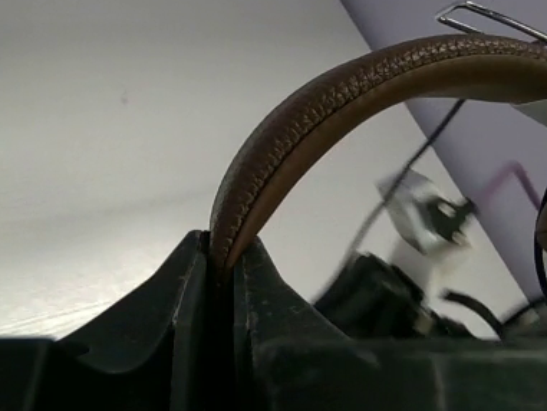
Please give distance of the surface at (440, 257) from the surface at (282, 301). Measure in centimetres. A rough figure will do. 25 centimeters
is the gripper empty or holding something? It looks to be holding something between its fingers.
Check whether the surface at (282, 301) lies at a greater depth than the tabletop near (112, 160). Return a boolean. False
Which has the larger distance to the camera, the surface at (506, 390) or the surface at (500, 196)? The surface at (500, 196)
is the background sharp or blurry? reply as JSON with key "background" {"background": "blurry"}
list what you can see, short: brown stitched curved band, black gripper, dark cables, pale blocky item, shiny metal loop, white surface
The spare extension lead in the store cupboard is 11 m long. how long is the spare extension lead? 11 m
